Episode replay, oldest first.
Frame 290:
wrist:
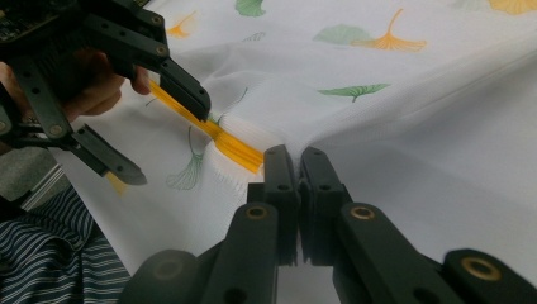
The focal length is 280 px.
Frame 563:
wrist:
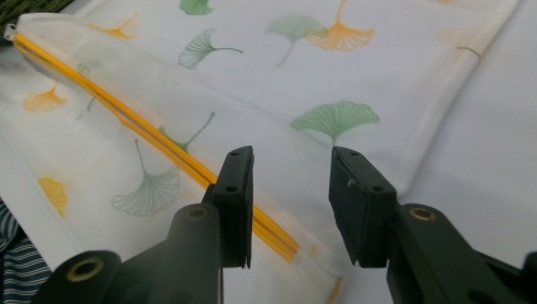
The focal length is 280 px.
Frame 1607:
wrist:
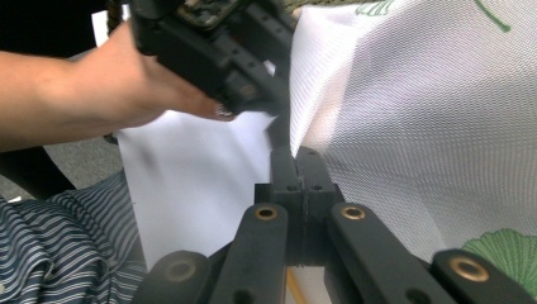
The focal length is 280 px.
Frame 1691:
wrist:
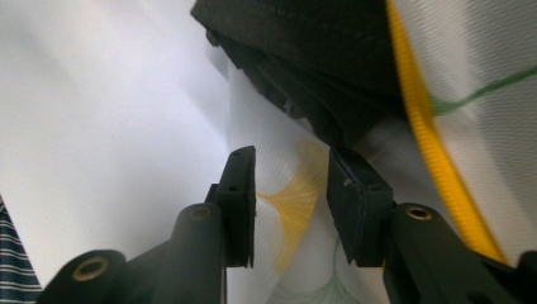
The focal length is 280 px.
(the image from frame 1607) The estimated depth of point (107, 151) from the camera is 45.8 inches.
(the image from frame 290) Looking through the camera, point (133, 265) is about 7.7 inches away.
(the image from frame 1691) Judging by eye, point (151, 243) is 5.0 inches from the camera.
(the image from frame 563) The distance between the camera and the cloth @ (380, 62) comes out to 7.8 inches.
